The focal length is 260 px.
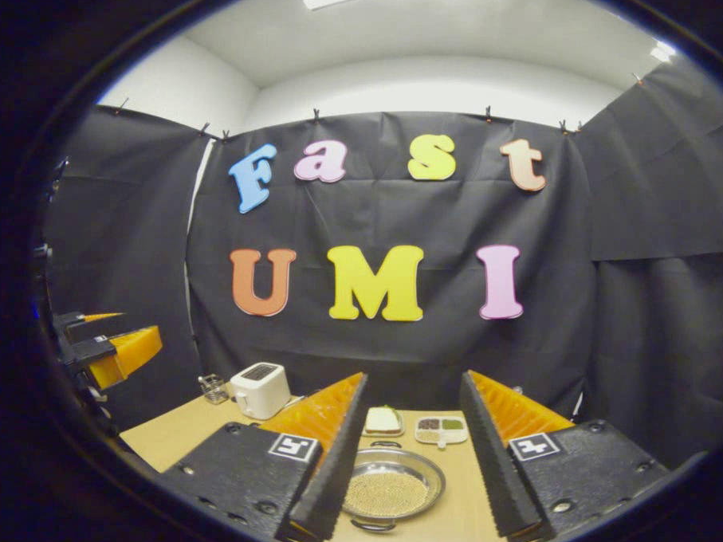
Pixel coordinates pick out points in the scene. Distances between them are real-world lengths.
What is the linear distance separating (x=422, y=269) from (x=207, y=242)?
0.973 metres

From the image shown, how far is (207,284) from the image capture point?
1.043m

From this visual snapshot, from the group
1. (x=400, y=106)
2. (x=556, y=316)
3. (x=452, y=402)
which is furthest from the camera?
(x=400, y=106)

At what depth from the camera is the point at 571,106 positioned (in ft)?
2.600

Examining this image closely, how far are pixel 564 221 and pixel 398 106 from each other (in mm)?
999

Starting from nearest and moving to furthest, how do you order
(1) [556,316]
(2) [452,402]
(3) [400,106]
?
1. (1) [556,316]
2. (2) [452,402]
3. (3) [400,106]

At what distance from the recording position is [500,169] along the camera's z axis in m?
0.854

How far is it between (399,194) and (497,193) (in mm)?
387

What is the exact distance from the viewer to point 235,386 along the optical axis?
2.203ft

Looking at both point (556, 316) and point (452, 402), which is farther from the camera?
point (452, 402)

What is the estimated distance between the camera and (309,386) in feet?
3.124

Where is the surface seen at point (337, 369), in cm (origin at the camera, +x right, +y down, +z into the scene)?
(-10.8, 43.7, 95.1)

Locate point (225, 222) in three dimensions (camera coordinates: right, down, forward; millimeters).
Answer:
(-637, -247, 1047)

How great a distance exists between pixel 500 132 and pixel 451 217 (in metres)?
0.543

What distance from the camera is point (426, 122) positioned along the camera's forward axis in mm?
949

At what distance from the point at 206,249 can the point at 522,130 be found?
5.153 feet

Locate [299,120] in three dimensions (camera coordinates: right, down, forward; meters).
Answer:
(-0.347, -0.827, 1.042)

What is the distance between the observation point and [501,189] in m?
0.848

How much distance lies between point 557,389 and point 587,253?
2.213 ft

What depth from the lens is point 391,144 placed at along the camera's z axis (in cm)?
97.0

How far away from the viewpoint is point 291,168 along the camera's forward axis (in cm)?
101.4

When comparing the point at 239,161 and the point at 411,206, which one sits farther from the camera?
the point at 239,161

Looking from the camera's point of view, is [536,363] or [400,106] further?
[400,106]
